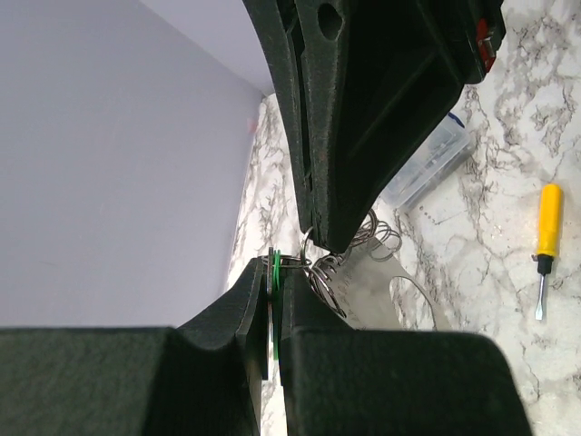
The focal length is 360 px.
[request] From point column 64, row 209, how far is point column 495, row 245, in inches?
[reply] 25 inches
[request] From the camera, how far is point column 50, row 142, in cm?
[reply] 57 centimetres
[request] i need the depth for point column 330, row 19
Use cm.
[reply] 10 centimetres
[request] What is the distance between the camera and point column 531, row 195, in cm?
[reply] 41 centimetres
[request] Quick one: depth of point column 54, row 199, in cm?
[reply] 56 centimetres
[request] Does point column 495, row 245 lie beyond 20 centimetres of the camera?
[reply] Yes
